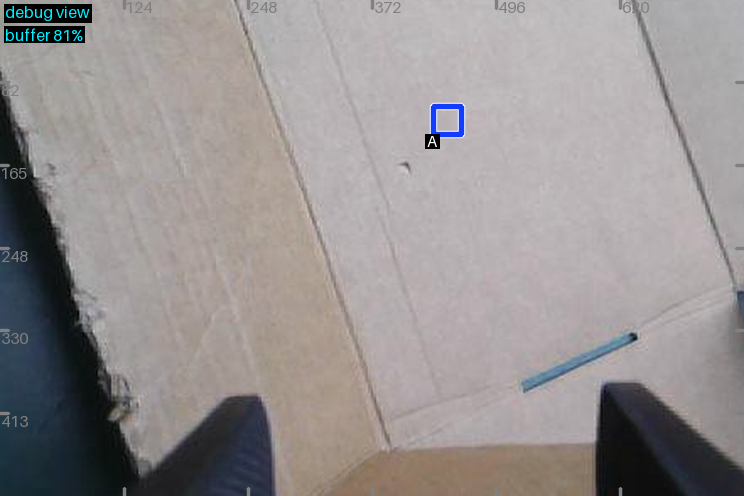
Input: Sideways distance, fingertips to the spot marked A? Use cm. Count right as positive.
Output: 0.9
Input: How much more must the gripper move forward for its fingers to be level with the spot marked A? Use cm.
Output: 21.6
